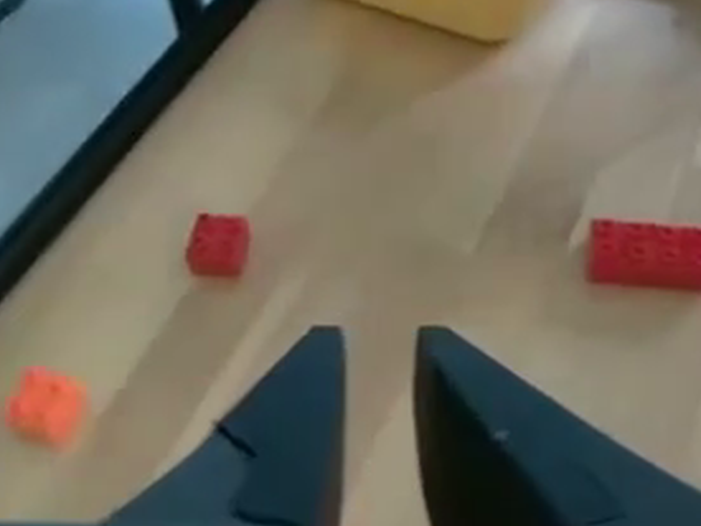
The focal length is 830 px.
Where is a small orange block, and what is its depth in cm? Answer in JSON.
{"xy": [49, 397], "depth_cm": 43.7}
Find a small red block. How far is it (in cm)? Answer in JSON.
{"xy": [641, 252], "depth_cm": 45.8}
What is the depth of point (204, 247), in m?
0.490
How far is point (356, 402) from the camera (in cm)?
44.0
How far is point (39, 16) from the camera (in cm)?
222.3
